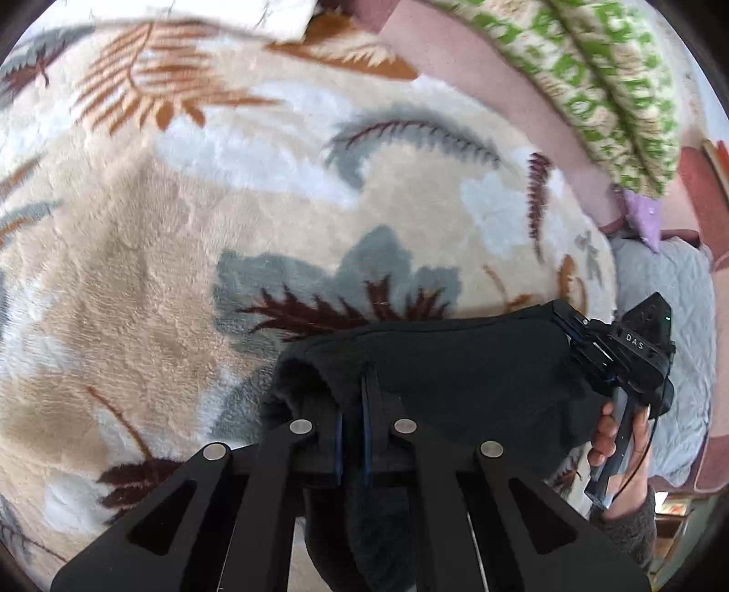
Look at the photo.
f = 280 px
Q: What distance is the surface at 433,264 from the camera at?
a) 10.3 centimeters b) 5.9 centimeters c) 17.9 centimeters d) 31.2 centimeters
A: c
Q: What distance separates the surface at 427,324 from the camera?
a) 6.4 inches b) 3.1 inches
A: a
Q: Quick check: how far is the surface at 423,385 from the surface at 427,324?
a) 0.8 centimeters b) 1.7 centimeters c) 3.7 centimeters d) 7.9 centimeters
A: c
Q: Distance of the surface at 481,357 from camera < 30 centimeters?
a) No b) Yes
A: b
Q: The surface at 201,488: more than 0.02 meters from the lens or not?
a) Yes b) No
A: a
